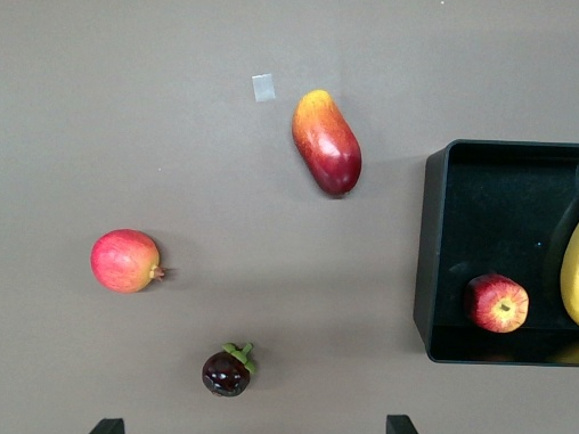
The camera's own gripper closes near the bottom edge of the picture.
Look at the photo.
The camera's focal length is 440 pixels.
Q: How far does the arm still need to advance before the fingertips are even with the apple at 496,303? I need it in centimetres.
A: Measured along the approach axis, the fingertips are short of the apple at 496,303 by 34.7 centimetres.
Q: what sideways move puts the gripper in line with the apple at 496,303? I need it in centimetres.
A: Compared with the fingertips, the apple at 496,303 sits off to the side by 25.4 centimetres right.
